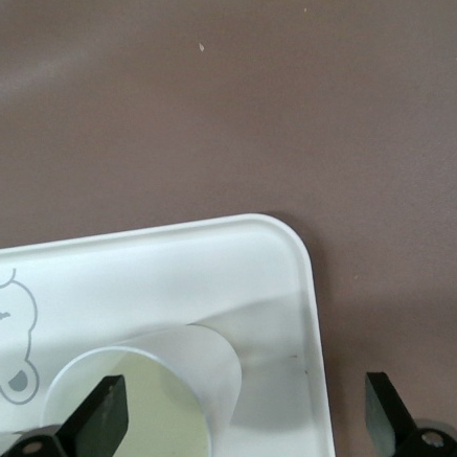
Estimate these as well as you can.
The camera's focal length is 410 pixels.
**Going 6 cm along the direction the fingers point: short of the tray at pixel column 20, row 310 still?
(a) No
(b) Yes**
b

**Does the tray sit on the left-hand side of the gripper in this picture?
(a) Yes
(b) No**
a

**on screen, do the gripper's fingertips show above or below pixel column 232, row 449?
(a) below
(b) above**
b

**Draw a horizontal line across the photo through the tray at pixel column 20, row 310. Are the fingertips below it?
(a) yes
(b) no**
a

